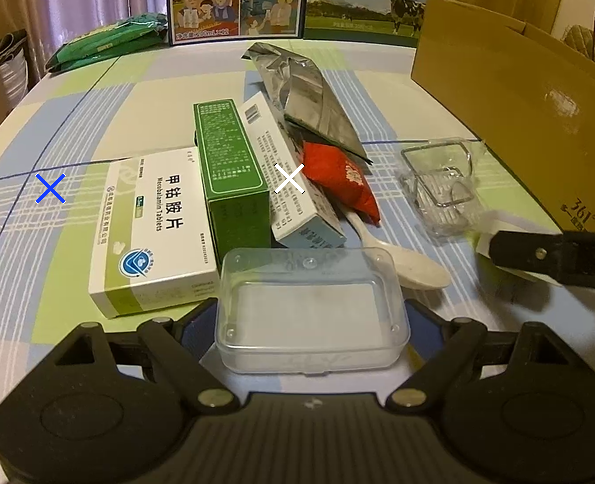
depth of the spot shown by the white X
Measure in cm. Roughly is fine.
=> About 18 centimeters from the camera.
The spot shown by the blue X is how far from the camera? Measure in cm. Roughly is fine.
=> Approximately 23 centimeters.
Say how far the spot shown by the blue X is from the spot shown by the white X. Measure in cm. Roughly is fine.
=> roughly 22 centimeters
